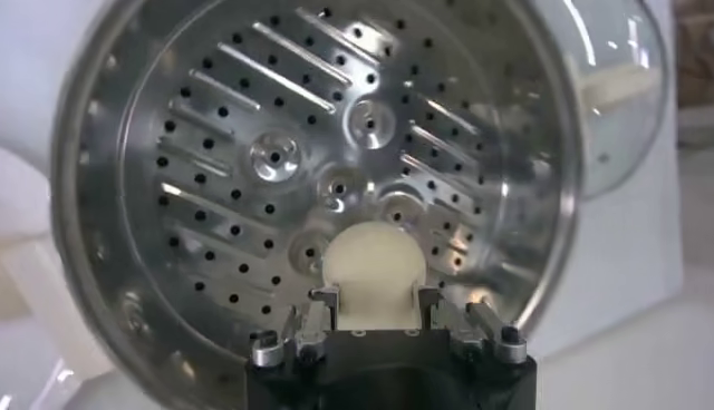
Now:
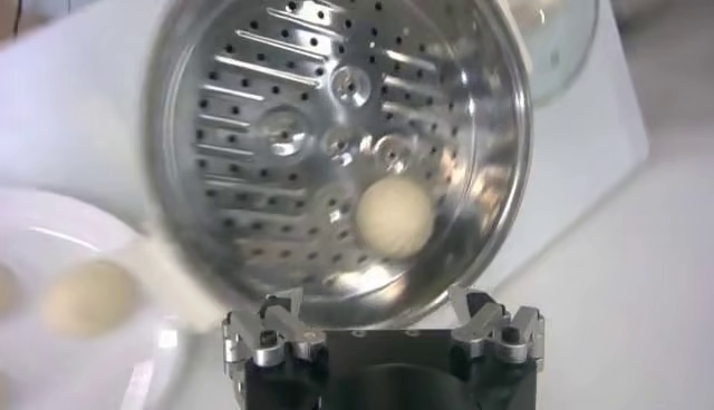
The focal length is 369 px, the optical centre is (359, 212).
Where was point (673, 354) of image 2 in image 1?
out of view
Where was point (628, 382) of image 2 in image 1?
out of view
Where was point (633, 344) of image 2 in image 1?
out of view
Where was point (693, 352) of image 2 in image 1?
out of view
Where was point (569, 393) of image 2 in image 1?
out of view
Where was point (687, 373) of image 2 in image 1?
out of view
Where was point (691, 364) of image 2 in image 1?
out of view
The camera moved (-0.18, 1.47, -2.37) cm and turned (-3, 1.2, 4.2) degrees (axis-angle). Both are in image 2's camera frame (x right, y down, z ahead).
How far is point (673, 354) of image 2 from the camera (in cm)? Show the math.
Same point in image 1: out of view, so can't triangulate
Depth ≈ 44.8 cm
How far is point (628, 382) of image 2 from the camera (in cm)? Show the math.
Same point in image 1: out of view, so can't triangulate
Depth ≈ 43.9 cm
